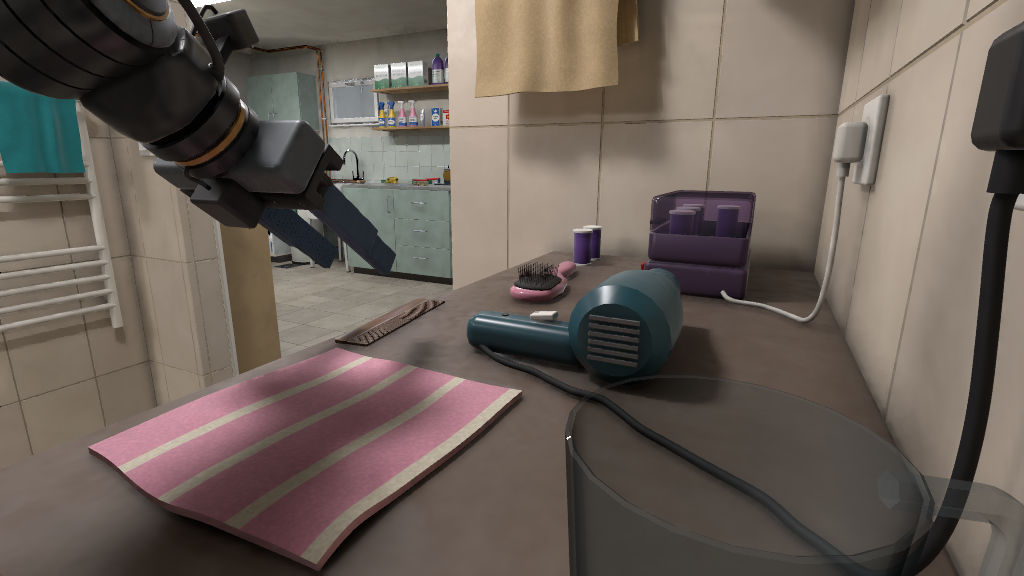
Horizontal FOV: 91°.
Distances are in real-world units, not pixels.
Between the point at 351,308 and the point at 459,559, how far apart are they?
3763 mm

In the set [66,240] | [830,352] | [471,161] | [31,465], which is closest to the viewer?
[31,465]

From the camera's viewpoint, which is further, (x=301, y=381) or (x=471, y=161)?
(x=471, y=161)

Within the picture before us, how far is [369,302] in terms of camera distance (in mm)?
3967

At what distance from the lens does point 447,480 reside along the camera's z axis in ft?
0.935

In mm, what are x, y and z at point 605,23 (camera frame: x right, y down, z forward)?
(160, -451, 855)

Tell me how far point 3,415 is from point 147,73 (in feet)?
6.305

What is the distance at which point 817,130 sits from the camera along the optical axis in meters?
0.832

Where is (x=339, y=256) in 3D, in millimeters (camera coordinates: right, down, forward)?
(-1941, -354, 5635)

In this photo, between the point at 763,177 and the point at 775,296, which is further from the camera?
the point at 763,177

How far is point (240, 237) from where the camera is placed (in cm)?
220.0

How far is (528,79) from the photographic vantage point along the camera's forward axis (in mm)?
927

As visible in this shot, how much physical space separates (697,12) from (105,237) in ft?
6.218

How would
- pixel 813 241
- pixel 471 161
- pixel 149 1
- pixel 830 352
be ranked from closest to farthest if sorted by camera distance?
pixel 149 1
pixel 830 352
pixel 813 241
pixel 471 161

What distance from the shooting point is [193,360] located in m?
1.779

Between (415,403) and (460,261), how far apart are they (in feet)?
2.763

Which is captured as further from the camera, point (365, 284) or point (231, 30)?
point (365, 284)

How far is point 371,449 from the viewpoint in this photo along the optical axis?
30.8 cm

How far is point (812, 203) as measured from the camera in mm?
857

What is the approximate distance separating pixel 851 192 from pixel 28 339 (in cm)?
218.2

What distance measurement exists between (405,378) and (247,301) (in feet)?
7.095

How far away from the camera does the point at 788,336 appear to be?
534 mm

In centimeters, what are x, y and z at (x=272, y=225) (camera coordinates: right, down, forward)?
(-21.4, -5.6, 44.8)
